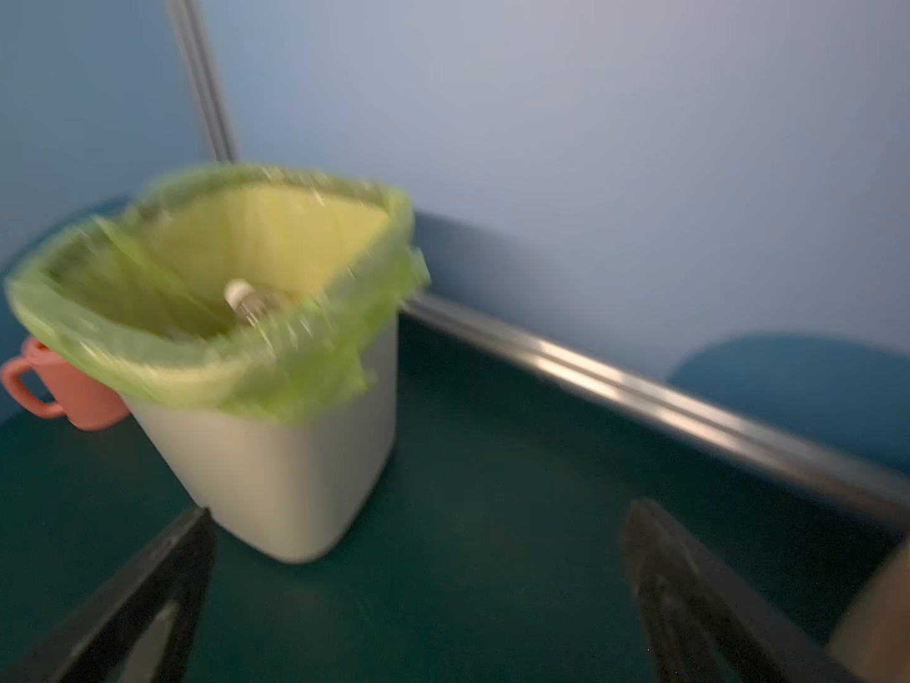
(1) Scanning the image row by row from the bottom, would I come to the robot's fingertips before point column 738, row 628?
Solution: Nope.
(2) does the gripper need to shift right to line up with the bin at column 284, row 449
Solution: Nope
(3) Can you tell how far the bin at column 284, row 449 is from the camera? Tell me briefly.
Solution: It's about 30.8 cm away.
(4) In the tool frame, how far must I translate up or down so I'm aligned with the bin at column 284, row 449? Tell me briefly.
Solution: Move 15.0 cm down.
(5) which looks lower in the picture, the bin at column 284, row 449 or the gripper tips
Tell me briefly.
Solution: The gripper tips are lower in the picture.
